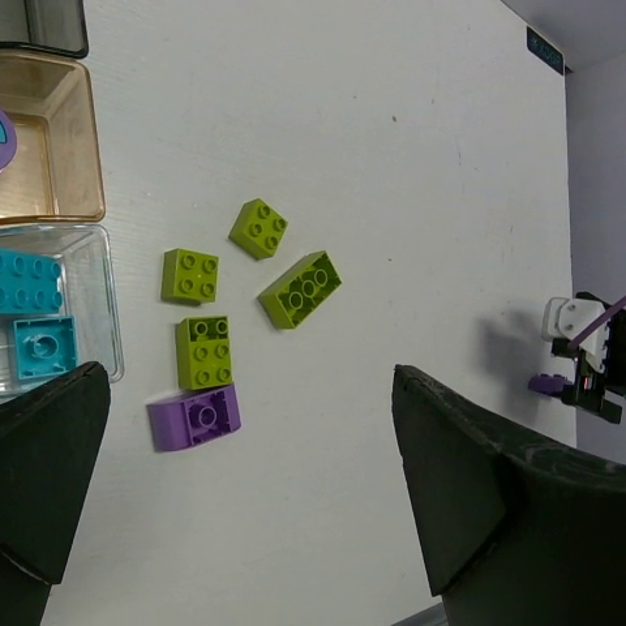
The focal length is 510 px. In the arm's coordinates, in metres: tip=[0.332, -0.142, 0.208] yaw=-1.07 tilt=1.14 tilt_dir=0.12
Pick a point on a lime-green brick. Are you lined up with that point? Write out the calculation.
Lime-green brick: at (202, 338)
Where the gripper would land if lowered vertically: (52, 375)
Error right in the picture ~ 0.093 m
Error up in the picture ~ 0.026 m
Picture right, in the arm's axes = (cos(yaw), sin(yaw)) = (cos(-1.07), sin(-1.07)) = (0.480, -0.877)
Picture up, in the arm's axes = (-sin(yaw), cos(yaw)) = (0.877, 0.480)
Move = error right * picture right + error up * picture up = 0.093 * (0.480, -0.877) + 0.026 * (0.877, 0.480) = (0.067, -0.069) m
New position = tip + move = (0.332, -0.142) + (0.067, -0.069) = (0.399, -0.211) m
Distance to move = sqrt(0.067**2 + (-0.069)**2) = 0.096 m
Lined up (within 0.02 m)? 0.096 >= 0.02, so no
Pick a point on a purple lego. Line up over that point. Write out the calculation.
Purple lego: at (188, 420)
Where the gripper would land if lowered vertically: (52, 375)
Error right in the picture ~ 0.079 m
Error up in the picture ~ -0.028 m
Picture right, in the arm's axes = (cos(yaw), sin(yaw)) = (cos(-1.07), sin(-1.07)) = (0.480, -0.877)
Picture up, in the arm's axes = (-sin(yaw), cos(yaw)) = (0.877, 0.480)
Move = error right * picture right + error up * picture up = 0.079 * (0.480, -0.877) + (-0.028) * (0.877, 0.480) = (0.013, -0.083) m
New position = tip + move = (0.332, -0.142) + (0.013, -0.083) = (0.345, -0.225) m
Distance to move = sqrt(0.013**2 + (-0.083)**2) = 0.084 m
Lined up before the move (within 0.02 m)? 0.084 >= 0.02, so no
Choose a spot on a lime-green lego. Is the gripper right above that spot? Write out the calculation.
Lime-green lego: at (300, 290)
Where the gripper would land if lowered vertically: (52, 375)
Error right in the picture ~ 0.172 m
Error up in the picture ~ 0.066 m
Picture right, in the arm's axes = (cos(yaw), sin(yaw)) = (cos(-1.07), sin(-1.07)) = (0.480, -0.877)
Picture up, in the arm's axes = (-sin(yaw), cos(yaw)) = (0.877, 0.480)
Move = error right * picture right + error up * picture up = 0.172 * (0.480, -0.877) + 0.066 * (0.877, 0.480) = (0.140, -0.119) m
New position = tip + move = (0.332, -0.142) + (0.140, -0.119) = (0.472, -0.261) m
Distance to move = sqrt(0.140**2 + (-0.119)**2) = 0.184 m
Lined up (within 0.02 m)? 0.184 >= 0.02, so no
